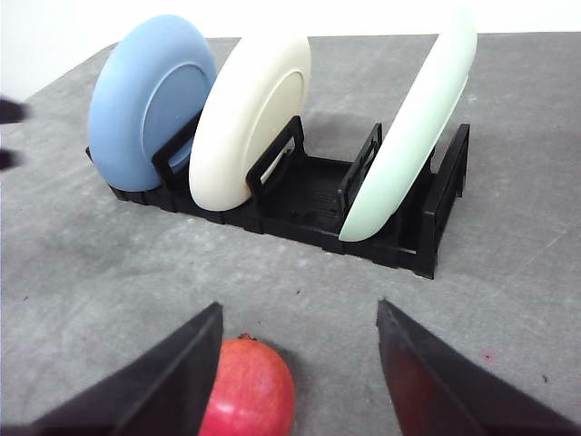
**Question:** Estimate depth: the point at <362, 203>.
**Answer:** ~27.1 cm

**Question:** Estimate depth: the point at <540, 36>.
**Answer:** ~58.8 cm

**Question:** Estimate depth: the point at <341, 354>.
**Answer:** ~32.0 cm

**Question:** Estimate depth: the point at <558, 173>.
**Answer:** ~40.2 cm

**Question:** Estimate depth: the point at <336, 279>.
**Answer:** ~37.1 cm

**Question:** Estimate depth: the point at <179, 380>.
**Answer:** ~8.8 cm

